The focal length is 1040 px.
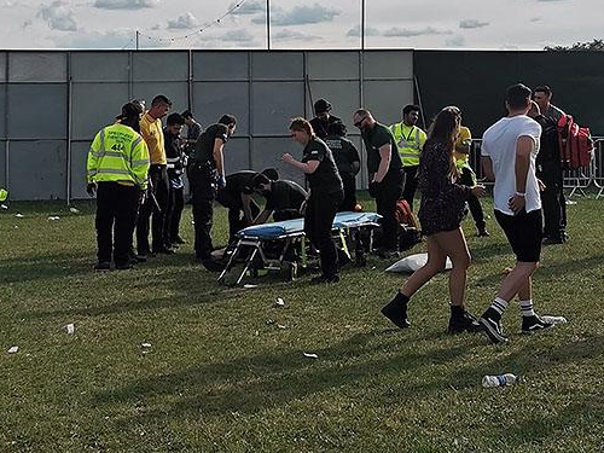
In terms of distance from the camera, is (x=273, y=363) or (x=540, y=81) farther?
(x=540, y=81)

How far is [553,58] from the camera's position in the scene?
23.4 metres

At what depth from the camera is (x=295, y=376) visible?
6.43 meters

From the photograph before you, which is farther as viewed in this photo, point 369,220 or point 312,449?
point 369,220

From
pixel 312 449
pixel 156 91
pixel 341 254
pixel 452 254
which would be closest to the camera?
pixel 312 449

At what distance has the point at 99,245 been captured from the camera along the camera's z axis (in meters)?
11.3

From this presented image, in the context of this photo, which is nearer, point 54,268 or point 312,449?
point 312,449

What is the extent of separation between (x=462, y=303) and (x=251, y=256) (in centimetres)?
326

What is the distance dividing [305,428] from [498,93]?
18855mm

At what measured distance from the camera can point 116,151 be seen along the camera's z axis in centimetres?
1093

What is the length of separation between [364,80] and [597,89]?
5370mm

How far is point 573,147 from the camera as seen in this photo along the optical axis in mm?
12785

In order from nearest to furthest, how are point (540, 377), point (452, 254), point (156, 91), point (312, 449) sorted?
point (312, 449) → point (540, 377) → point (452, 254) → point (156, 91)

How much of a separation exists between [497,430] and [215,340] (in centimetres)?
286

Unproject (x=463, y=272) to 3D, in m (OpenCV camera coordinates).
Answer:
(1.18, 0.33, 7.54)

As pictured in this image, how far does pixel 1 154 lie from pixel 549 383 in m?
17.8

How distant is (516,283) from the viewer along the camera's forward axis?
7.31m

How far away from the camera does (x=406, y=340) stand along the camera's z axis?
7385 millimetres

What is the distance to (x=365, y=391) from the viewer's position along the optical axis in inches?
237

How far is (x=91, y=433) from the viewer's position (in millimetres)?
5381

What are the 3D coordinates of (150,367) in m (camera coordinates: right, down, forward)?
(-0.97, 0.90, 6.74)

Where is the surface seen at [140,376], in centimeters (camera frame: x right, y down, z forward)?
(-100, 93, 653)

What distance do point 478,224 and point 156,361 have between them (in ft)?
23.6
